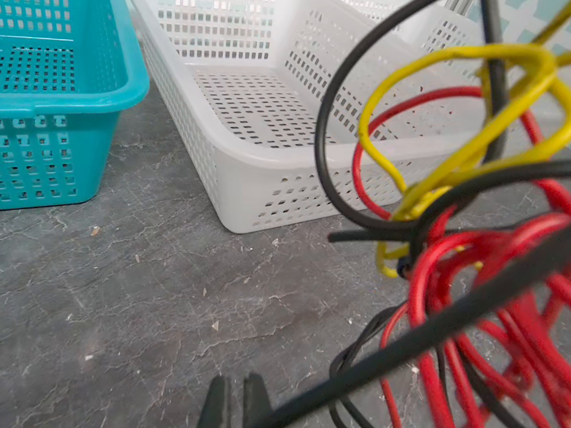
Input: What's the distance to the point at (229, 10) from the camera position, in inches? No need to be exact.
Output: About 18 inches from the camera.
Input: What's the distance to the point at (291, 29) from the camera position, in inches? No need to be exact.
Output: About 20 inches from the camera.
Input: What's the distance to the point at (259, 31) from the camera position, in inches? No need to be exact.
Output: About 19 inches from the camera.
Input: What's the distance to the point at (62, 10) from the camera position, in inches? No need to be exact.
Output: About 15 inches from the camera.
